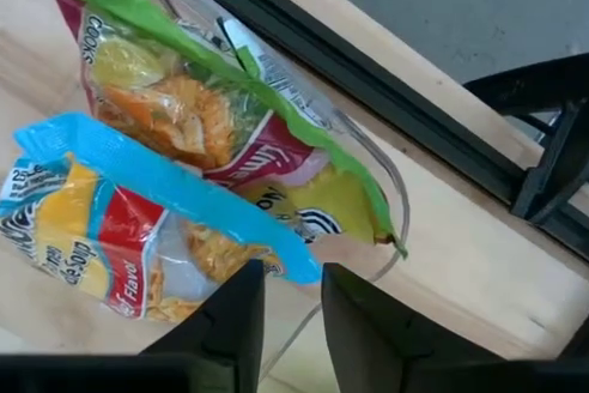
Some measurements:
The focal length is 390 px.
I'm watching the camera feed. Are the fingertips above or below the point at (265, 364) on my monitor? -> above
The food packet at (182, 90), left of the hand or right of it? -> left
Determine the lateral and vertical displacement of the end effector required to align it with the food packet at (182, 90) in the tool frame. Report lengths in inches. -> 1.2 to the left and 1.9 up
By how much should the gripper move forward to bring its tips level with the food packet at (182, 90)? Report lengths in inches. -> 0.7
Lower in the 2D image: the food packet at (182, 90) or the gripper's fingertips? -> the gripper's fingertips
